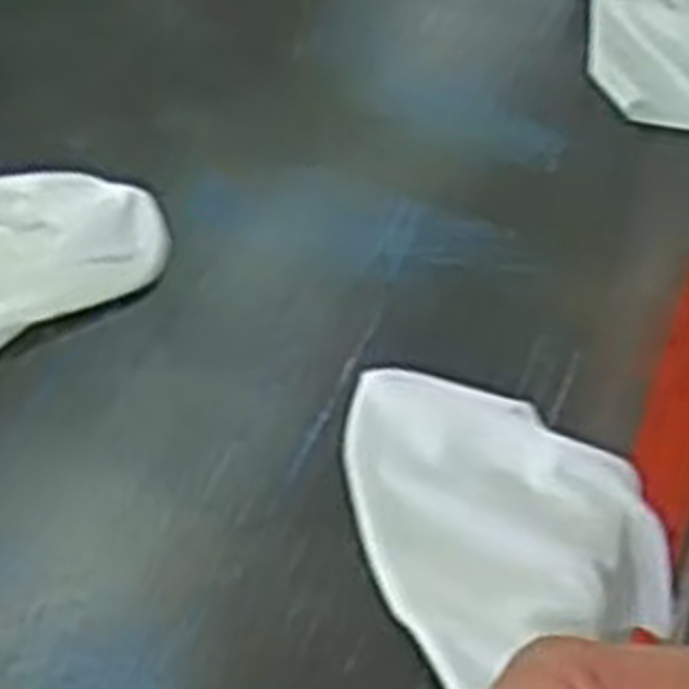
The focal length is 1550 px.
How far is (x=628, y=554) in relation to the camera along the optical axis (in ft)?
2.33

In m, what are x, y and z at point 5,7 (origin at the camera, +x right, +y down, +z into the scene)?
(-0.199, -0.198, 0.907)

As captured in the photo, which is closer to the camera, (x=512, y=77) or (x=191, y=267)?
(x=191, y=267)

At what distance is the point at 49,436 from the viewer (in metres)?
0.68

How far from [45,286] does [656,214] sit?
0.43m

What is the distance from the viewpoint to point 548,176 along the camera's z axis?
3.201ft

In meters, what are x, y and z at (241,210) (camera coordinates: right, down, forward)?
(-0.056, -0.073, 0.852)

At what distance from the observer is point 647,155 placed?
39.20 inches

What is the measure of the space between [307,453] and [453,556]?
8.7cm

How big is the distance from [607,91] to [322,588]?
484 mm

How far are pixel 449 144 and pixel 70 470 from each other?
398 millimetres

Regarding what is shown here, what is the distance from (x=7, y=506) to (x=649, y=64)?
0.57 m

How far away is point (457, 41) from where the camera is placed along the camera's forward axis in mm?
1039

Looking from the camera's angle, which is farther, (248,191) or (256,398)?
(248,191)

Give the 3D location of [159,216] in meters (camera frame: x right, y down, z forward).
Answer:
(-0.095, -0.065, 0.793)

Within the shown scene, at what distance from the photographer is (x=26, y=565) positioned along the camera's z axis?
0.63 m

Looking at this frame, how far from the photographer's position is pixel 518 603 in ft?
2.17

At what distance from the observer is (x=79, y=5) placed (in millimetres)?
940

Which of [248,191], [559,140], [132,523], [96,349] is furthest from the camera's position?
[559,140]

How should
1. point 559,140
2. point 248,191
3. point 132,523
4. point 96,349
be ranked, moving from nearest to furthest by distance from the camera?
point 132,523 < point 96,349 < point 248,191 < point 559,140

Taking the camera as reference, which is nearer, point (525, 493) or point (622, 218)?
point (525, 493)

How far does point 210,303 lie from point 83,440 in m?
0.12

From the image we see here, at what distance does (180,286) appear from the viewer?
2.557ft
